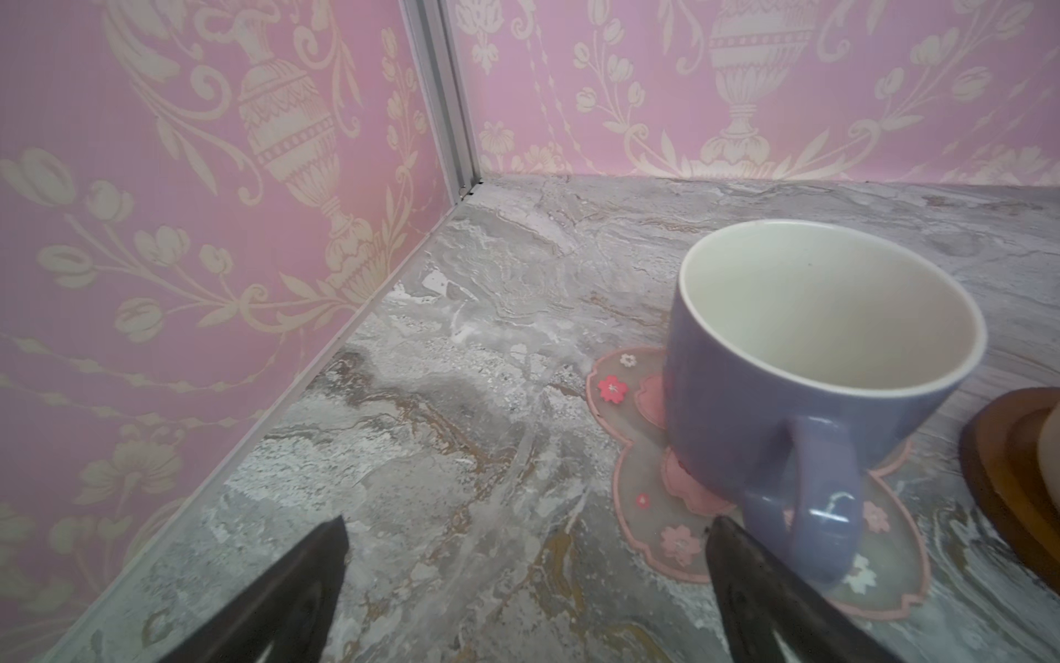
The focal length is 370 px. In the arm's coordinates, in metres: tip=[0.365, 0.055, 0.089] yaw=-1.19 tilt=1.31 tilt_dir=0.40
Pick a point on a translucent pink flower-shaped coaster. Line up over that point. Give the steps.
Translucent pink flower-shaped coaster: at (664, 507)
Spot straight below the gripper: (542, 624)
Offset right in the picture ≈ 0.057 m
Offset up in the picture ≈ 0.038 m
Picture right, in the arm's axes = (cos(yaw), sin(yaw)) = (cos(-1.19), sin(-1.19)) = (0.372, -0.928)
Picture up, in the arm's axes = (-sin(yaw), cos(yaw)) = (0.928, 0.372)
Move = offset right × picture right + offset up × picture up = 0.057 × (0.372, -0.928) + 0.038 × (0.928, 0.372) = (0.056, -0.039) m
Target = tip + move = (0.365, 0.055) + (0.056, -0.039) = (0.421, 0.016) m
Length of the move = √(0.056² + (-0.039)²) = 0.068 m
Lined up before the move (within 0.02 m)? 0.068 ≥ 0.02, so no
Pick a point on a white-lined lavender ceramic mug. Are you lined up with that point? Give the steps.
White-lined lavender ceramic mug: at (830, 337)
Spot straight below the gripper: (542, 624)
Offset right in the picture ≈ 0.137 m
Offset up in the picture ≈ 0.084 m
Picture right, in the arm's axes = (cos(yaw), sin(yaw)) = (cos(-1.19), sin(-1.19)) = (0.372, -0.928)
Picture up, in the arm's axes = (-sin(yaw), cos(yaw)) = (0.928, 0.372)
Move = offset right × picture right + offset up × picture up = 0.137 × (0.372, -0.928) + 0.084 × (0.928, 0.372) = (0.129, -0.096) m
Target = tip + move = (0.365, 0.055) + (0.129, -0.096) = (0.494, -0.041) m
Length of the move = √(0.129² + (-0.096)²) = 0.161 m
Lined up (within 0.02 m)? 0.161 ≥ 0.02, so no
